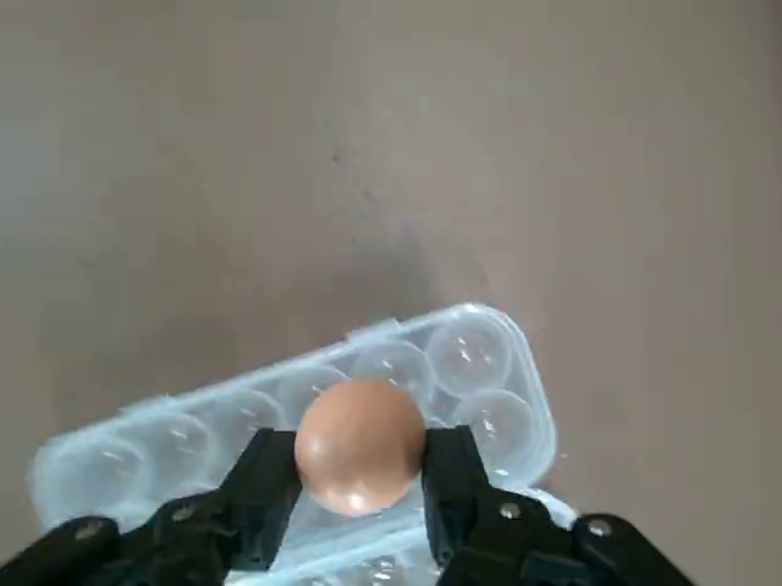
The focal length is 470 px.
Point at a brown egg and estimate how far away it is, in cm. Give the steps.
Position in the image: (359, 438)
Opposite edges: (350, 515), (367, 381)
Span in pixels = √((367 − 350)² + (515 − 381)²) = 135 px
Physical span ≈ 3.6 cm
Depth = focal length × physical span ÷ span in pixels = 470 × 3.6 ÷ 135 = 12.5 cm
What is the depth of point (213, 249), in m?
0.311
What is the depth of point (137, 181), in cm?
31.2
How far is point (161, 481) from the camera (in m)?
0.297
